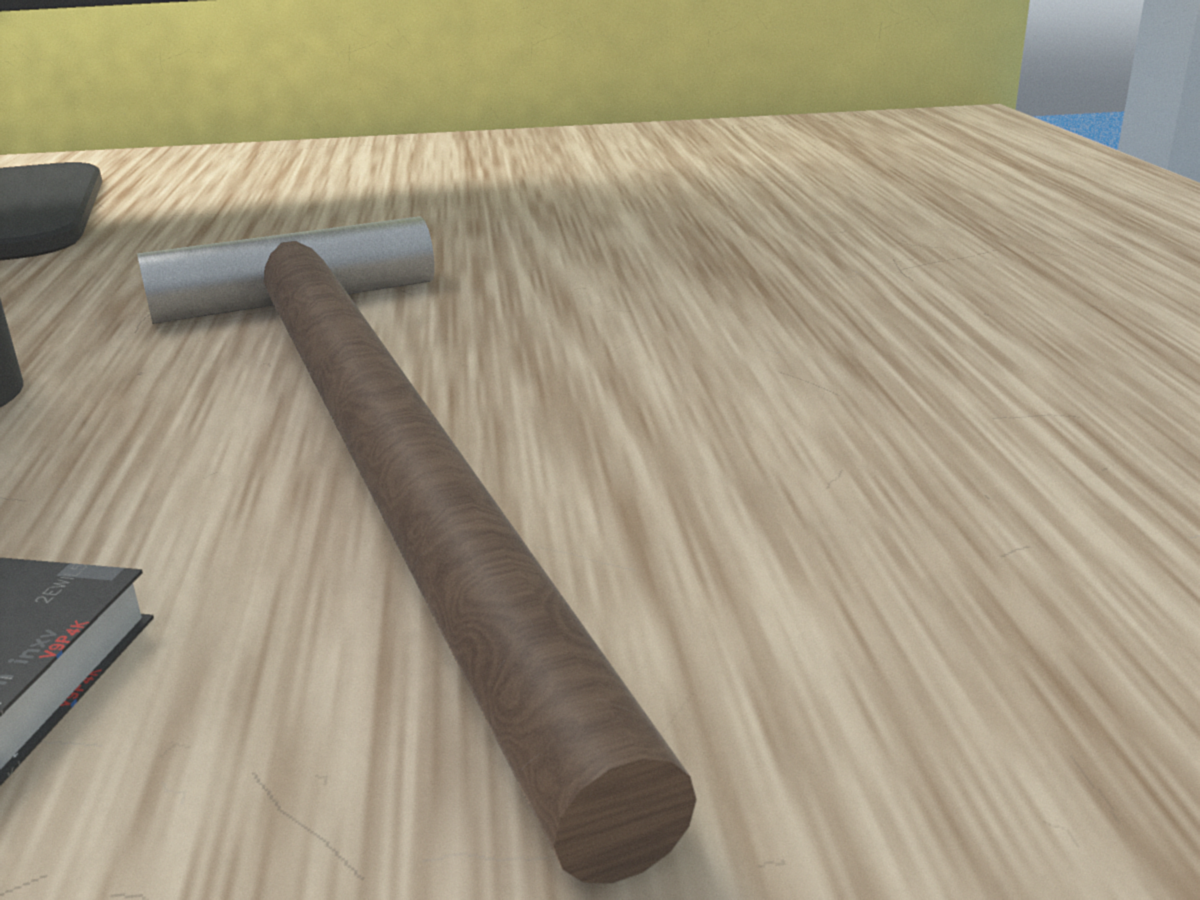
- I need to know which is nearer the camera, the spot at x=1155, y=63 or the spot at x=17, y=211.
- the spot at x=17, y=211
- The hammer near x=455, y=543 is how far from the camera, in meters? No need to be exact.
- about 0.24 m
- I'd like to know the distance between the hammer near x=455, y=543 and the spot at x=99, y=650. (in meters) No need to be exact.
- about 0.08 m
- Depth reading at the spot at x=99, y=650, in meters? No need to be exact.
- about 0.24 m
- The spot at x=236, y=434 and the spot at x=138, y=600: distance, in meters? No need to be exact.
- about 0.09 m
